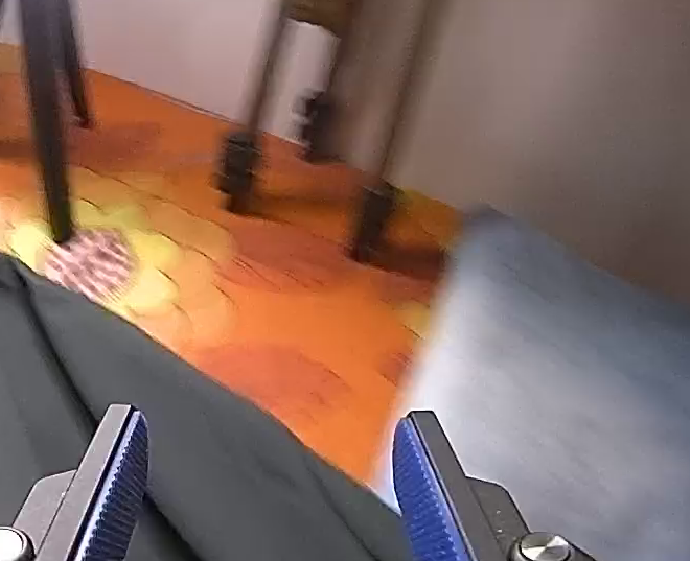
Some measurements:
Q1. I'm checking: the pale blue folded cloth located at column 619, row 405 further than 77 centimeters from the camera? Yes or no?
A1. no

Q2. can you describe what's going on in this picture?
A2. a gripper with two jaws is over some dark grey fabric, with a pale blue piece of fabric off to the right. behind them is a bright orange surface with a flower pattern, and some thin dark legs are standing on it near a plain wall. the view is tilted and a bit blurry.

Q3. How far away from the viewer does the spot at column 682, row 327 sit?
A3. 36.5 centimeters

Q4. Does the gap between the lens and the point located at column 37, row 46 exceed 20 centimeters? Yes or no?
A4. yes

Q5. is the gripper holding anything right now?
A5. no, nothing's between the jaws

Q6. Tell me how far into the scene the orange flower-patterned bedspread located at column 262, row 312 sits, measured from the camera.
A6. 36.3 centimeters

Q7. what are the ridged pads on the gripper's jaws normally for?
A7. they help the jaws grip things without slipping.

